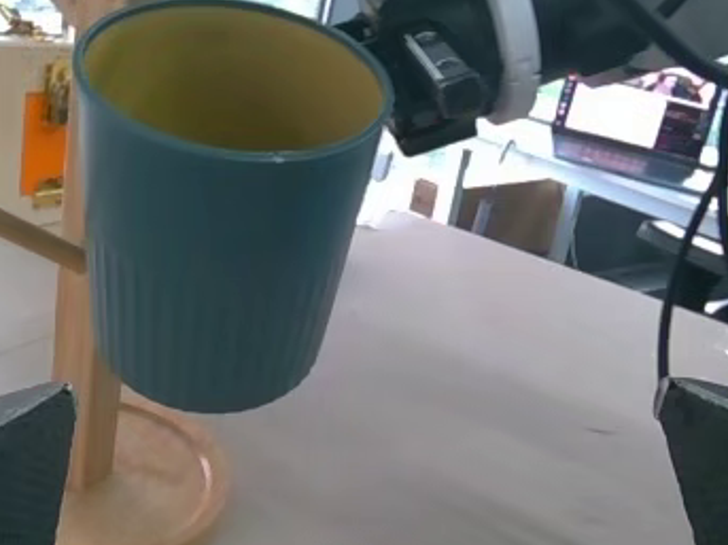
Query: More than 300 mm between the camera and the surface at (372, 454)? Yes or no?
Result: yes
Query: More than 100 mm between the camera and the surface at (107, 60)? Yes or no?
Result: yes
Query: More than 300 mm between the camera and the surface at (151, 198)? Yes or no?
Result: no
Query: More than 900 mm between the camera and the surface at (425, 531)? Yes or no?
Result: no
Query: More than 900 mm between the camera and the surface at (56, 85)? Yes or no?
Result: no
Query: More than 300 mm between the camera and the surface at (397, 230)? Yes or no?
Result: yes
